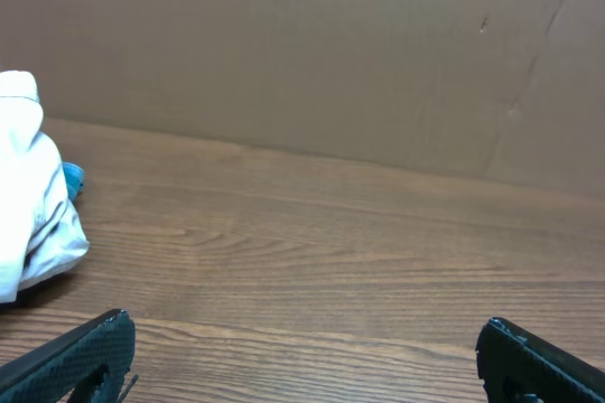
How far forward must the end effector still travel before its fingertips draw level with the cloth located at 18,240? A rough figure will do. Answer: 134 millimeters.
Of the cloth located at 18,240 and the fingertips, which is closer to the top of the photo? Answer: The cloth located at 18,240.
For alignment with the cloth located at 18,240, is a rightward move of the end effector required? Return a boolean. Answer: False
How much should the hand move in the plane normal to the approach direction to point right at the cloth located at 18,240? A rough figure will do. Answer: Left 194 millimeters, down 56 millimeters.
